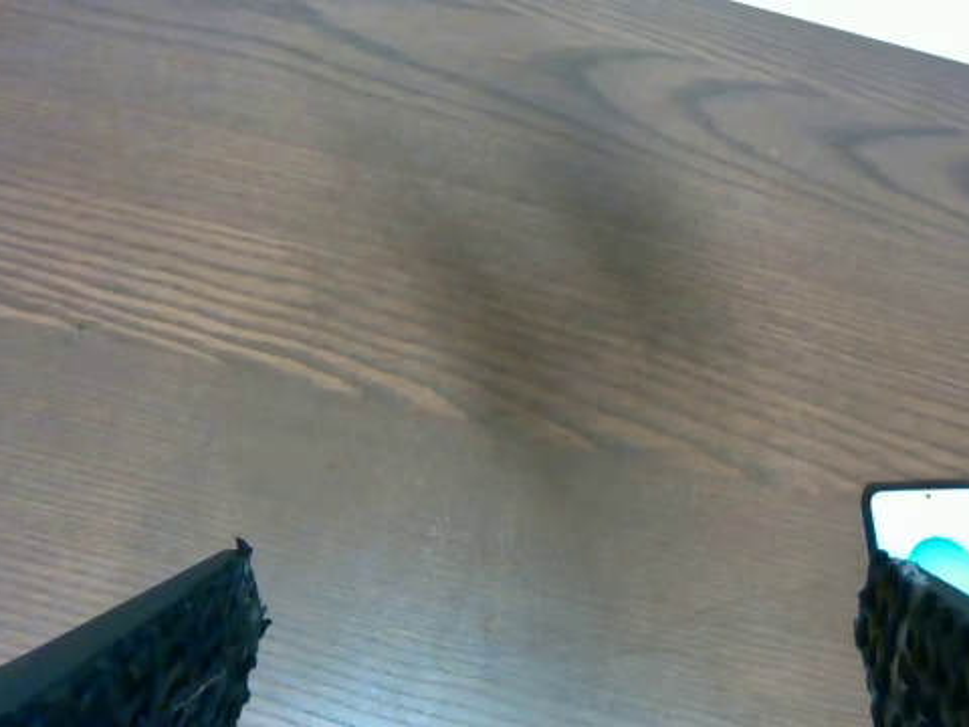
Question: how far do the fingers have to go forward to get to the phone
Report lengths in centimeters. A rough figure will do. Number only.
Answer: 22

